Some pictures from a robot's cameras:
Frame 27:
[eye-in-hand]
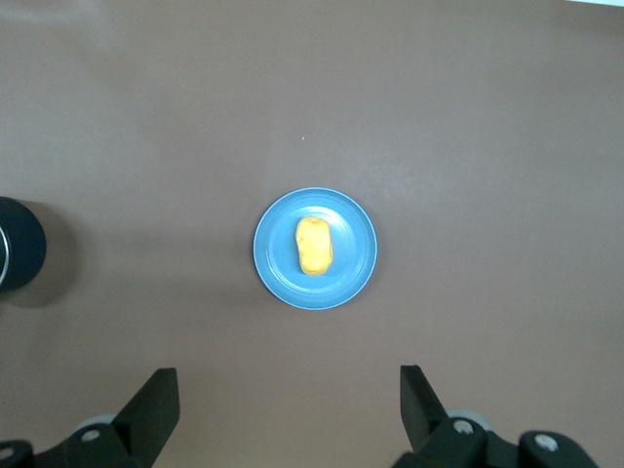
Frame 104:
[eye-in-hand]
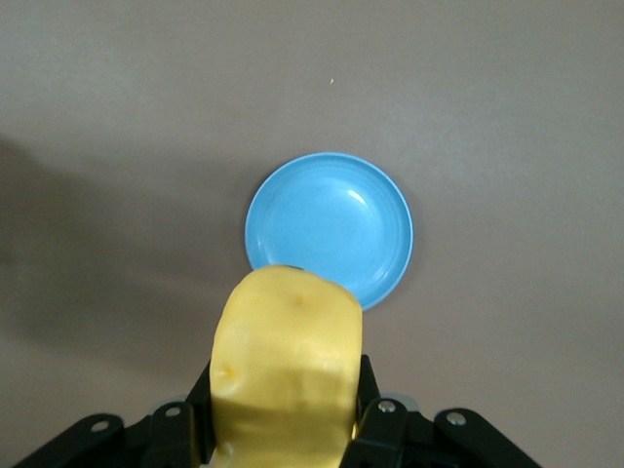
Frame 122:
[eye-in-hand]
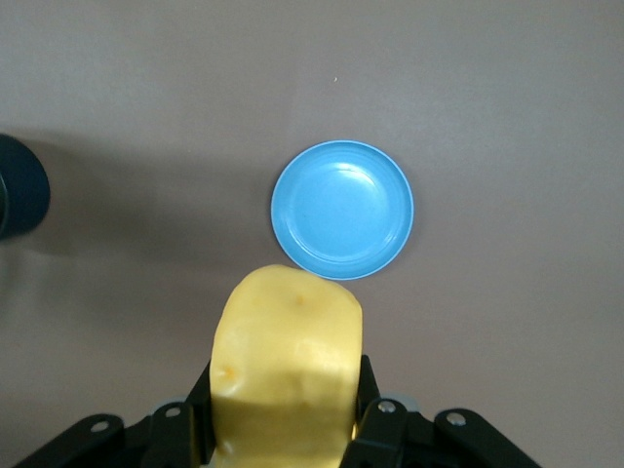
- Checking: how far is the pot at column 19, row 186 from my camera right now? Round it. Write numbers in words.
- fifty-one centimetres
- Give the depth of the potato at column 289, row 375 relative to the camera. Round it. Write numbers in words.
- twelve centimetres
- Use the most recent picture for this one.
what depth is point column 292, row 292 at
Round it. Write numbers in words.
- fourteen centimetres
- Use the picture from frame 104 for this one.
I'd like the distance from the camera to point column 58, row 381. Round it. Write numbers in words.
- fifty-four centimetres
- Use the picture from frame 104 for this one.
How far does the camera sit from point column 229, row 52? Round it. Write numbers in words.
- forty-three centimetres
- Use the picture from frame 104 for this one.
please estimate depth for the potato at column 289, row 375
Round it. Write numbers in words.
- thirteen centimetres
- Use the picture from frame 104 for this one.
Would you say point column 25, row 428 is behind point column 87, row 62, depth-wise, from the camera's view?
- yes
